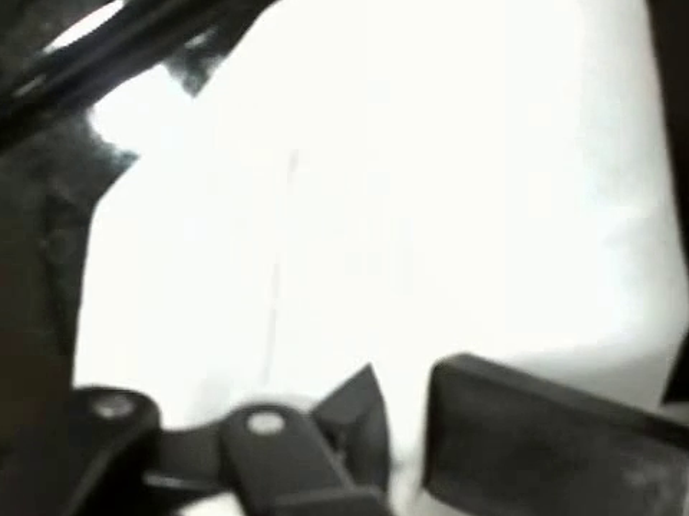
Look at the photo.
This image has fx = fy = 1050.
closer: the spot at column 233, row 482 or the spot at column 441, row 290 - The spot at column 233, row 482.
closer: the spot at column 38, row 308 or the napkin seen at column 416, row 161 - The napkin seen at column 416, row 161.
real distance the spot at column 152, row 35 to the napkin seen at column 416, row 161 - 54 mm.
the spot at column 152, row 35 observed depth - 180 mm.
